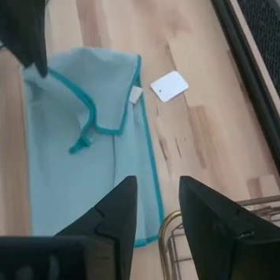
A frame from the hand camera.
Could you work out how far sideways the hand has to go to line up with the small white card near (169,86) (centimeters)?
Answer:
4.1 right
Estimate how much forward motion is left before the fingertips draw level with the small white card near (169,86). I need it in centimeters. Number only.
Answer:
28.0
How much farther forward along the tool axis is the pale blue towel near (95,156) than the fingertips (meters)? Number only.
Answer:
0.208
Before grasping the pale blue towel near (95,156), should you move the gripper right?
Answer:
no
